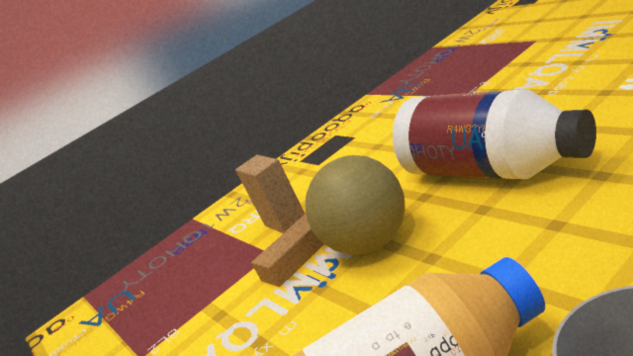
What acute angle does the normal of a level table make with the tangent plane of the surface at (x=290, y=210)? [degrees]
0°

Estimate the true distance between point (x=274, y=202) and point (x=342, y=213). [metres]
0.106 m

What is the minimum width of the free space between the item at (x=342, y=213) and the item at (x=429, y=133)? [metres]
0.032 m

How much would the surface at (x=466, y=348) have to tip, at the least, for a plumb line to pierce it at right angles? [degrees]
66°

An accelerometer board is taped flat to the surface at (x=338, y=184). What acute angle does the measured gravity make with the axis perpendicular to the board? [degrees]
35°

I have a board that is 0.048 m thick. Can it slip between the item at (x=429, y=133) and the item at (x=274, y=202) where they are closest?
Yes

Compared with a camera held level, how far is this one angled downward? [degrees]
24°

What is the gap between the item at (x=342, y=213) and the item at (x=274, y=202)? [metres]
0.050 m

